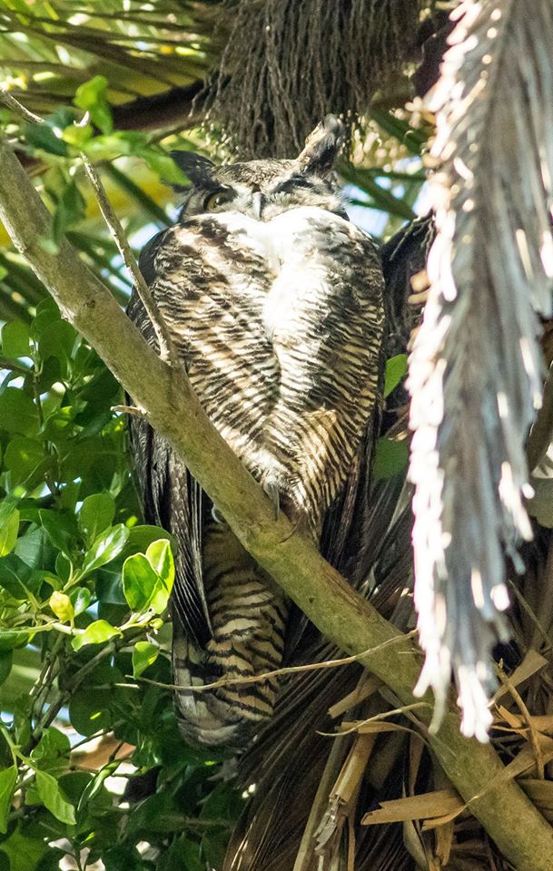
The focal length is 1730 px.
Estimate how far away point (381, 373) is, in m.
1.544
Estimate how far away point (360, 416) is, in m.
1.505
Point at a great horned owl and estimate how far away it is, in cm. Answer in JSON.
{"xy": [261, 394], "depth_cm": 145.9}
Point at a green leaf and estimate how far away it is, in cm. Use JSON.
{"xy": [149, 578], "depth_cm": 128.8}
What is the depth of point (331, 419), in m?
1.473
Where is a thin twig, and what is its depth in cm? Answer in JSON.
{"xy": [283, 670], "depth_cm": 135.3}
